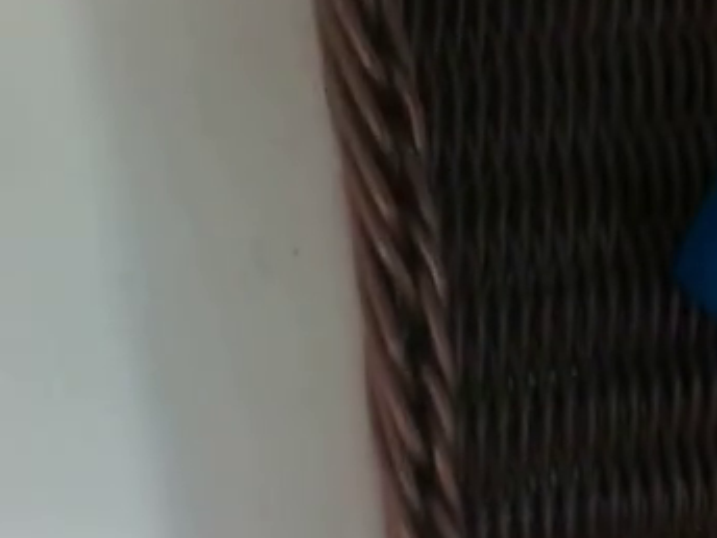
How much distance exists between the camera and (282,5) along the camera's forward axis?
0.944ft

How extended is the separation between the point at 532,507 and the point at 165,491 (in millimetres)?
85

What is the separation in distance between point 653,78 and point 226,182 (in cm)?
10.5

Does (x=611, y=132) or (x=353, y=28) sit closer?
(x=353, y=28)

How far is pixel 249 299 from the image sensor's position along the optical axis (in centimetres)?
28.2

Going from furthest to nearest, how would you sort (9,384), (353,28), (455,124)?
(455,124), (9,384), (353,28)

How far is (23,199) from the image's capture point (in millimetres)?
264

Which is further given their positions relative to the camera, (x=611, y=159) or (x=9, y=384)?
(x=611, y=159)

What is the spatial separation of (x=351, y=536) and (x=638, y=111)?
0.393 feet

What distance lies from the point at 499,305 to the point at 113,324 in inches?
3.43

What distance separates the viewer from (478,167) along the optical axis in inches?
11.52

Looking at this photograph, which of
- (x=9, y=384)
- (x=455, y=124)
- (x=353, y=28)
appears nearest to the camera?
(x=353, y=28)

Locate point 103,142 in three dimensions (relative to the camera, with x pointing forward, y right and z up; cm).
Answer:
(27.1, -5.4, 2.7)

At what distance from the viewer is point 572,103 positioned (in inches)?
11.88

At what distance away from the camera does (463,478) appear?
0.287 m

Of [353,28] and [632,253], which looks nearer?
[353,28]

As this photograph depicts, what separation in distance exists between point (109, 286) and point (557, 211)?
0.344ft

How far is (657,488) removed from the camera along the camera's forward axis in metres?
0.306

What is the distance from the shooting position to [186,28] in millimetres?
279

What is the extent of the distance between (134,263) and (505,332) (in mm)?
85

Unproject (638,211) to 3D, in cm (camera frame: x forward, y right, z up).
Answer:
(30.8, 6.5, 1.3)

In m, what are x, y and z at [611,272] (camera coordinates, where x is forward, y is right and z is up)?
(0.304, 0.059, -0.001)

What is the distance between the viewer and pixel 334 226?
0.954 ft
